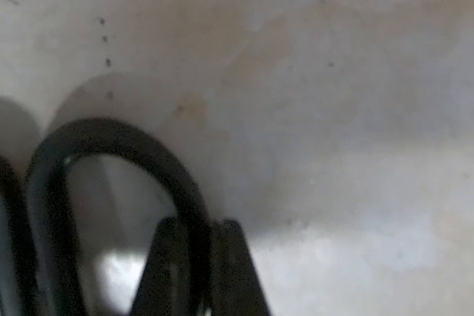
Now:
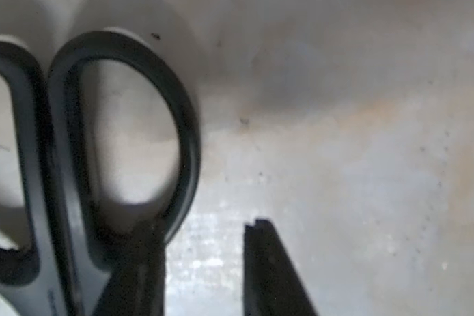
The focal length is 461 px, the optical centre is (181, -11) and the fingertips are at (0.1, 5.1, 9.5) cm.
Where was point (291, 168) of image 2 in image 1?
[366, 60]
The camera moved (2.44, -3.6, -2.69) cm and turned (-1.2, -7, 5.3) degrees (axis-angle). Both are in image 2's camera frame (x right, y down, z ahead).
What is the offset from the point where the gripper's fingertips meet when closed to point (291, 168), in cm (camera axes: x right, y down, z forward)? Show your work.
Same point in image 1: (366, 60)
Lens distortion: small
With the camera's turn undone = (366, 60) rotated by (1.2, 7, -5.3) degrees = (440, 33)
Parallax in x = 440 - 291 = 149 px
Pixels from centre = 440 - 181 = 259 px
Depth = (focal length · move right - pixels from centre · move ahead) / parallax = (461 · 2.44 - 259 · (-2.69)) / 149 = (1124.84 - (-696.71)) / 149 = 1821.55 / 149 = 12.2 cm
Right of the camera ≈ 2.9 cm
Down from the camera ≈ 4.4 cm
Offset = (right, down, depth) - fingertips = (2.9, 4.4, 12.2) - (0.1, 5.1, 9.5) = (2.8, -0.7, 2.7) cm
If I closed now, would that point be between the fingertips? no
